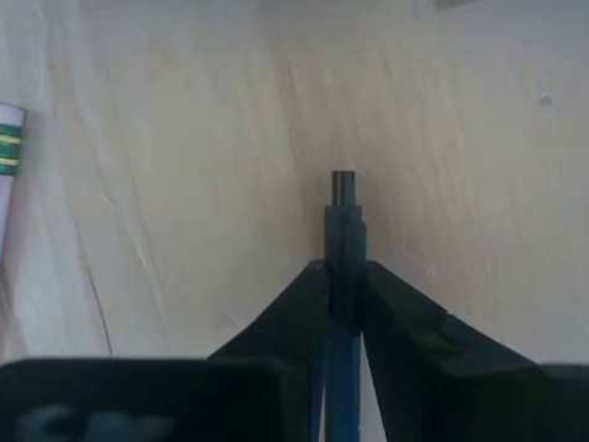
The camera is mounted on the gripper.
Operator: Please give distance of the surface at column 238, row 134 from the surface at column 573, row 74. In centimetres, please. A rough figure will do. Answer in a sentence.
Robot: My estimate is 9 centimetres.
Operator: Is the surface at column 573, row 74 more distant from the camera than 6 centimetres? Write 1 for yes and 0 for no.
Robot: 1
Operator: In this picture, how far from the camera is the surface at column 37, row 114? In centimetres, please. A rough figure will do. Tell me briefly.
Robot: Depth: 12 centimetres.
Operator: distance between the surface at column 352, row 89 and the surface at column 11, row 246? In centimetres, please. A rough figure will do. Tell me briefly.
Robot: 11 centimetres
